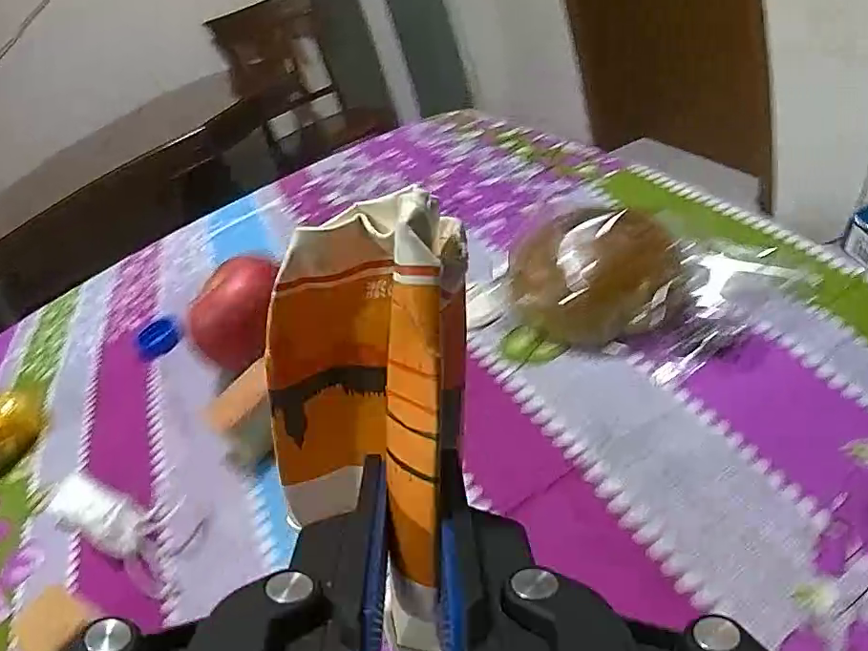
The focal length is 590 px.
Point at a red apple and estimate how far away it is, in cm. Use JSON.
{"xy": [225, 320], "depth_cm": 32.0}
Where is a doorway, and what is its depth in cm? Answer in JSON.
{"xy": [395, 23], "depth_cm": 230.1}
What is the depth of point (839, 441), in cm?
19.4
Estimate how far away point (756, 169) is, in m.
1.72
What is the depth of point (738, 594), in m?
0.17
